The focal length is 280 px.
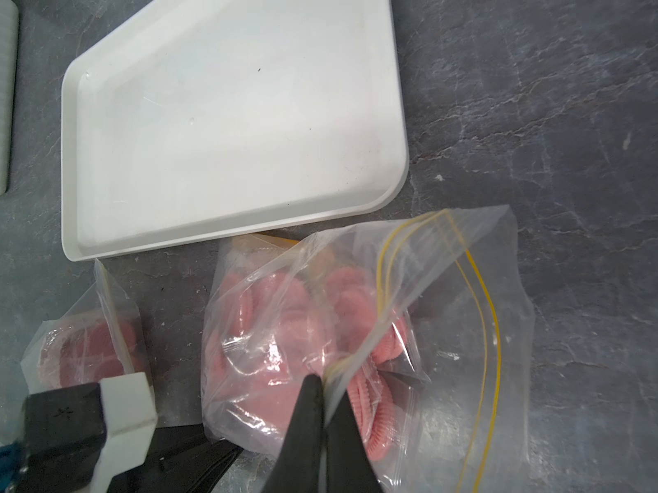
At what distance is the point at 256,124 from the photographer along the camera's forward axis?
0.23 m

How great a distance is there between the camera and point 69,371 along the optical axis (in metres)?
0.25

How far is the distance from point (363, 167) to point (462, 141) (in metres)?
0.06

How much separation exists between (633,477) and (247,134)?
0.30 meters

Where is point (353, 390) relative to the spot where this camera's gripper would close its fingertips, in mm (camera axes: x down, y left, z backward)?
(22, -16, -50)

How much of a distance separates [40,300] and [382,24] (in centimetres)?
53.6

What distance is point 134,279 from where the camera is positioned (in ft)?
0.96

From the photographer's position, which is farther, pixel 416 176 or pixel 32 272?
pixel 32 272

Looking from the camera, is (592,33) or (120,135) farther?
(120,135)

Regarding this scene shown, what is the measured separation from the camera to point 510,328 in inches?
6.26

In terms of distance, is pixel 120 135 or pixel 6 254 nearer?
pixel 120 135

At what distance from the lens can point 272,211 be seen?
0.22 metres

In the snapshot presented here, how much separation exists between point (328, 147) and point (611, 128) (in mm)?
156

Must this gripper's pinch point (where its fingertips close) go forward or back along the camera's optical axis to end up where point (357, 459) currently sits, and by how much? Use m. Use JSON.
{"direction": "back", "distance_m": 0.033}

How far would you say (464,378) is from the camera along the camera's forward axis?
166 mm

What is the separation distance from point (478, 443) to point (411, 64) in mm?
221

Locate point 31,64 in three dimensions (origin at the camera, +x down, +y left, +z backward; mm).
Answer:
(-276, 484, -421)

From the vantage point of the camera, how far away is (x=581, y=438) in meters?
0.15

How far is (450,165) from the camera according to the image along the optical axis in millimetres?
174

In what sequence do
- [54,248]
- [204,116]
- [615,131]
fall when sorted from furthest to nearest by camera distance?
[54,248]
[204,116]
[615,131]

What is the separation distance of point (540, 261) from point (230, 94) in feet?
0.85

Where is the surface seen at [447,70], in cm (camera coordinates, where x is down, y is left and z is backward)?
(-10.5, -7.5, -17.5)

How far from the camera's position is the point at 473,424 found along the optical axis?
0.17 metres

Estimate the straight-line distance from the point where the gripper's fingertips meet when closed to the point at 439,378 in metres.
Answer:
0.10

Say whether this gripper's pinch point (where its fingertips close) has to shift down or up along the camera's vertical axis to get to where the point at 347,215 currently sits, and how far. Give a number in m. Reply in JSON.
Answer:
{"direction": "up", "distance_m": 0.068}

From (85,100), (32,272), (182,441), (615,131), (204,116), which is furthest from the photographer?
(32,272)

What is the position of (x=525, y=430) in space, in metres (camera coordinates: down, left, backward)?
(0.092, -0.106, -0.156)
